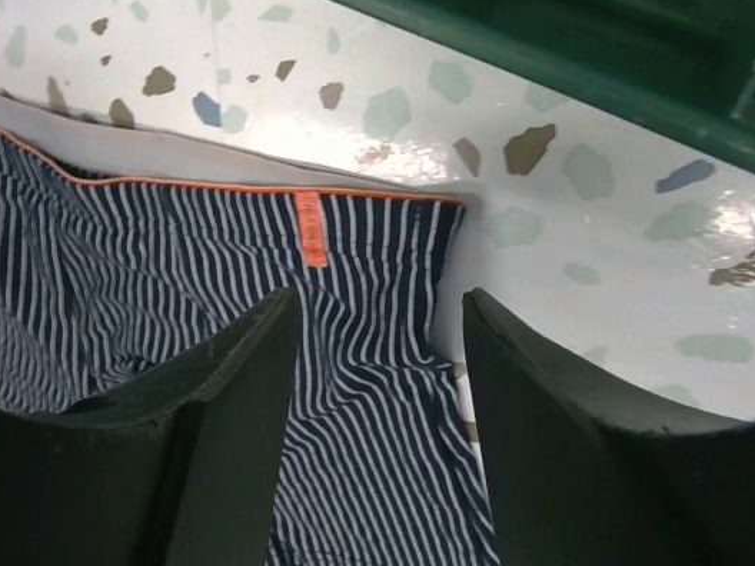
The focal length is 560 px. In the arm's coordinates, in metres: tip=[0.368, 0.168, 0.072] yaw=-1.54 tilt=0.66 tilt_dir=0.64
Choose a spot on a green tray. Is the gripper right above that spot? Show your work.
Green tray: at (662, 2)
Where the gripper would land: (442, 235)
Gap right in the image ~ 0.058 m
Gap up in the image ~ 0.075 m
Image right, in the arm's axes = (cos(yaw), sin(yaw)) = (cos(-1.54), sin(-1.54)) = (0.031, -1.000)
Image up, in the arm's axes = (-sin(yaw), cos(yaw)) = (1.000, 0.031)
Move = gap right * image right + gap up * image up = 0.058 * (0.031, -1.000) + 0.075 * (1.000, 0.031) = (0.077, -0.056) m
Target = tip + move = (0.368, 0.168) + (0.077, -0.056) = (0.445, 0.112) m
Distance to move = sqrt(0.077**2 + (-0.056)**2) = 0.095 m
Lined up (within 0.02 m)? 0.095 >= 0.02, so no
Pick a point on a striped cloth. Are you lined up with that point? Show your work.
Striped cloth: at (90, 279)
Where the gripper would land: (442, 235)
Gap right in the image ~ -0.194 m
Gap up in the image ~ -0.056 m
Image right, in the arm's axes = (cos(yaw), sin(yaw)) = (cos(-1.54), sin(-1.54)) = (0.031, -1.000)
Image up, in the arm's axes = (-sin(yaw), cos(yaw)) = (1.000, 0.031)
Move = gap right * image right + gap up * image up = -0.194 * (0.031, -1.000) + (-0.056) * (1.000, 0.031) = (-0.062, 0.192) m
Target = tip + move = (0.368, 0.168) + (-0.062, 0.192) = (0.306, 0.360) m
Distance to move = sqrt((-0.062)**2 + 0.192**2) = 0.202 m
Lined up (within 0.02 m)? 0.202 >= 0.02, so no
